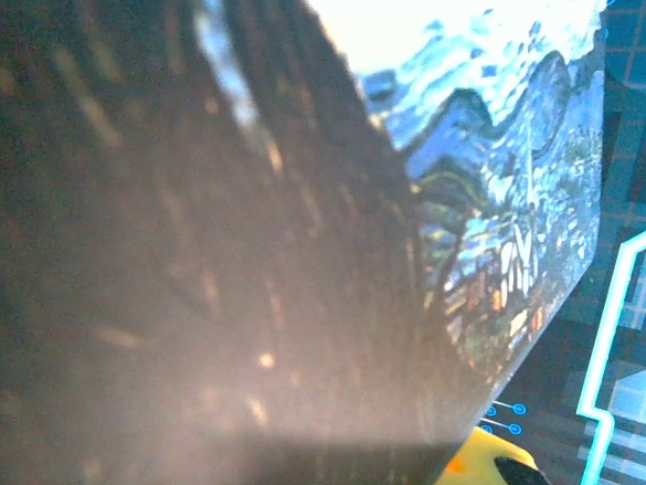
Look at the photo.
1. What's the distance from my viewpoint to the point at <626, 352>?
roughly 20.7in
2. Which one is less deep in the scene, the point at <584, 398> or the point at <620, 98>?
the point at <620, 98>
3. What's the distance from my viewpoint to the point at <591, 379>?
roughly 21.8in
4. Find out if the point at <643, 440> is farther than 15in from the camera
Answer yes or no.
yes
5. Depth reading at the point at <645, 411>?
roughly 20.6in
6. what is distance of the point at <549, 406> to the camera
roughly 23.1in
